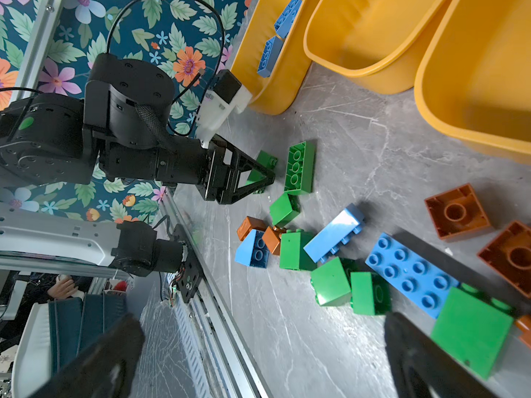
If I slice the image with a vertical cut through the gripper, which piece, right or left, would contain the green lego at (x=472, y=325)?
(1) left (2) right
2
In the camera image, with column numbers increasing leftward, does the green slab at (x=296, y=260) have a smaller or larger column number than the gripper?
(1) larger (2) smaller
2
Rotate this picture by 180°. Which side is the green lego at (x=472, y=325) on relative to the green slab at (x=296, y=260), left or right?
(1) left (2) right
1
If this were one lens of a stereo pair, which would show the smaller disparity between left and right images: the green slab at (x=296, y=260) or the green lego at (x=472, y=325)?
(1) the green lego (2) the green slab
2
